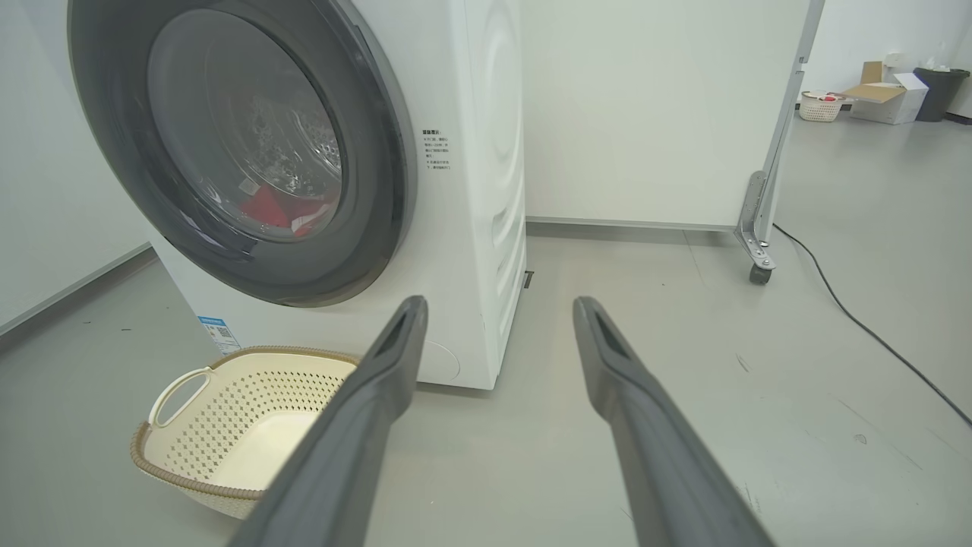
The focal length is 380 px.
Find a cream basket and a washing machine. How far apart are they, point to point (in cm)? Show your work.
Cream basket: pixel (217, 450), depth ≈ 53.9 cm
Washing machine: pixel (366, 86), depth ≈ 35.0 cm
Offset in the image plane ≈ 51.8 cm
Depth offset = 53.9 - 35.0 = 18.9 cm
Distance = sqrt(offset in the image plane^2 + depth offset^2) = sqrt(51.8^2 + 18.9^2) = 55.1 cm
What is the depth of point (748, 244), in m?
0.851
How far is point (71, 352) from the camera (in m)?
0.821
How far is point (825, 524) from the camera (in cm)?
40.0
